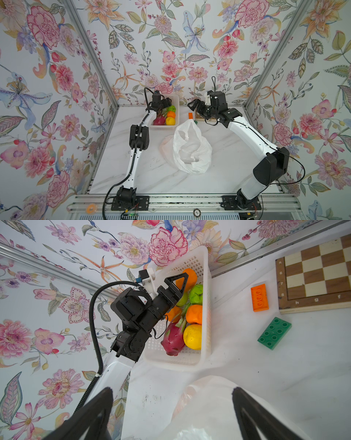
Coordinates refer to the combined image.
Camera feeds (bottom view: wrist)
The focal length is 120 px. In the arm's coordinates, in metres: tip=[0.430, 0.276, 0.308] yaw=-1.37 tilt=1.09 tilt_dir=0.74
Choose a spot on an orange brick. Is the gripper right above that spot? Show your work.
Orange brick: pixel (259, 297)
Going straight down, the gripper lands at: (258, 383)
Offset right in the picture ≈ 0.053 m
Offset up in the picture ≈ 0.192 m
Picture right, in the arm's axes = (cos(yaw), sin(yaw)) = (cos(-1.37), sin(-1.37)) = (0.199, -0.980)
Picture up, in the arm's axes = (-sin(yaw), cos(yaw)) = (0.980, 0.199)
Move = offset right · picture right + offset up · picture up = 0.053 · (0.199, -0.980) + 0.192 · (0.980, 0.199) = (0.199, -0.014) m
Goal = tip + move = (0.430, 0.276) + (0.199, -0.014) = (0.629, 0.262) m
Length of the move = √(0.199² + (-0.014)²) = 0.199 m
Lined up (within 0.02 m)? 0.199 ≥ 0.02, so no
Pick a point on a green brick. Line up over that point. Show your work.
Green brick: pixel (274, 332)
Going straight down, the gripper lands at: (258, 383)
Offset right in the picture ≈ 0.061 m
Offset up in the picture ≈ 0.098 m
Picture right, in the arm's axes = (cos(yaw), sin(yaw)) = (cos(-1.37), sin(-1.37)) = (0.199, -0.980)
Picture up, in the arm's axes = (-sin(yaw), cos(yaw)) = (0.980, 0.199)
Move = offset right · picture right + offset up · picture up = 0.061 · (0.199, -0.980) + 0.098 · (0.980, 0.199) = (0.108, -0.040) m
Goal = tip + move = (0.430, 0.276) + (0.108, -0.040) = (0.538, 0.236) m
Length of the move = √(0.108² + (-0.040)²) = 0.115 m
Already lined up (within 0.02 m)? 0.115 ≥ 0.02, so no
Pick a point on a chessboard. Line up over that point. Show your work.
Chessboard: pixel (313, 273)
Going straight down, the gripper lands at: (258, 383)
Offset right in the picture ≈ 0.147 m
Offset up in the picture ≈ 0.187 m
Picture right, in the arm's axes = (cos(yaw), sin(yaw)) = (cos(-1.37), sin(-1.37)) = (0.199, -0.980)
Picture up, in the arm's axes = (-sin(yaw), cos(yaw)) = (0.980, 0.199)
Move = offset right · picture right + offset up · picture up = 0.147 · (0.199, -0.980) + 0.187 · (0.980, 0.199) = (0.213, -0.107) m
Goal = tip + move = (0.430, 0.276) + (0.213, -0.107) = (0.643, 0.169) m
Length of the move = √(0.213² + (-0.107)²) = 0.238 m
Already lined up (within 0.02 m)? 0.238 ≥ 0.02, so no
